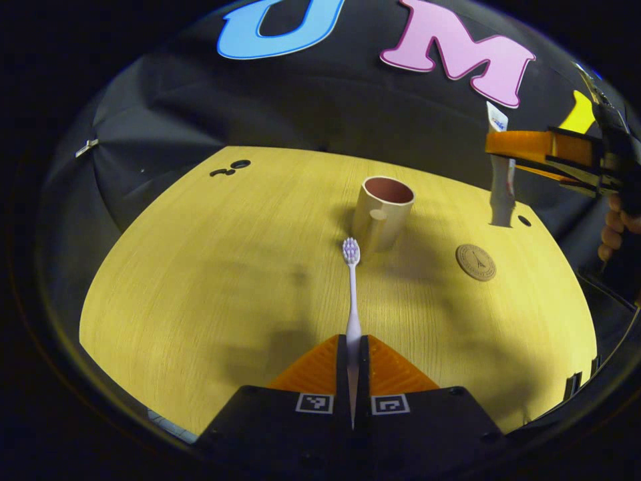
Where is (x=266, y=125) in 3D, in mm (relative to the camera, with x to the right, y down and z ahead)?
(-162, -353, 495)

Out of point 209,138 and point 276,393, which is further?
point 209,138

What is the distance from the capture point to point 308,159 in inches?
21.08

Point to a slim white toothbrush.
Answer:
(351, 288)

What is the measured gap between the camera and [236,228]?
1.098ft

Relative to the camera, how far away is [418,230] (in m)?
0.362

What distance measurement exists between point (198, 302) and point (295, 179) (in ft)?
1.122

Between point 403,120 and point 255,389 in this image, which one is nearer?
point 255,389

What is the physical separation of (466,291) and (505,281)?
0.114 metres

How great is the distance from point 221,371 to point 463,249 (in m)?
0.435

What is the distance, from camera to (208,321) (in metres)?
0.221

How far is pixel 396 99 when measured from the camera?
14.60 inches

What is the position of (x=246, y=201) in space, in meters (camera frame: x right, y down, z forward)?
(-0.145, -0.084, 0.389)

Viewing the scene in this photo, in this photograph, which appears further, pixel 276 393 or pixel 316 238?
pixel 316 238

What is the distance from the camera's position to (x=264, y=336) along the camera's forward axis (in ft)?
0.708

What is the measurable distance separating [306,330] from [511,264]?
0.417m

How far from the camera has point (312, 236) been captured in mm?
335

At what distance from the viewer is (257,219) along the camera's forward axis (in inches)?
13.94
